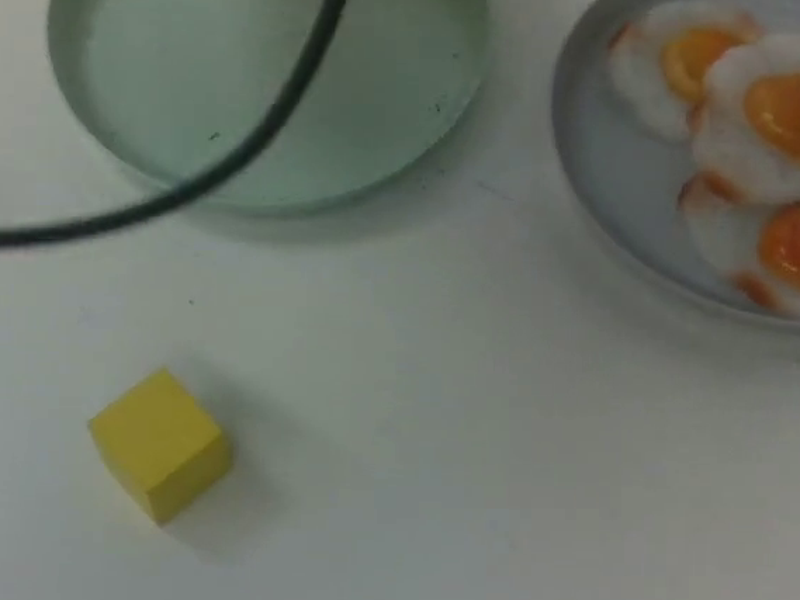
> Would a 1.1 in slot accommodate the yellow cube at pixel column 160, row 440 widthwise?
No.
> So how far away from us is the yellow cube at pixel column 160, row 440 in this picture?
17.8 in.
